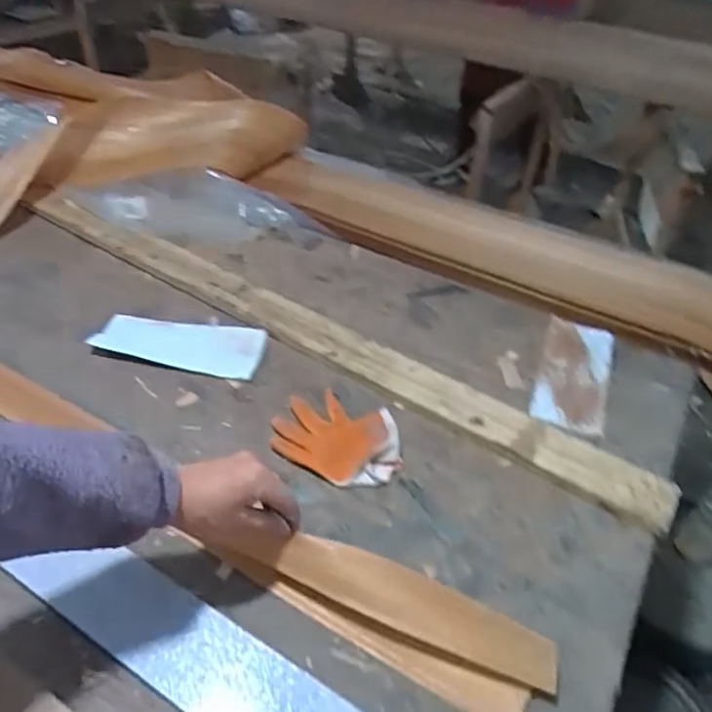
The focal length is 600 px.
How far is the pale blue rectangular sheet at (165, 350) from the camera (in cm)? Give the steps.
Edges: (88, 337), (263, 357)
Actual span ≈ 24.6 cm
Apparent span = √((263 − 88)² + (357 − 337)²) = 176 px
Depth = focal length × actual span / apparent span = 600 × 24.6 / 176 = 83.9 cm
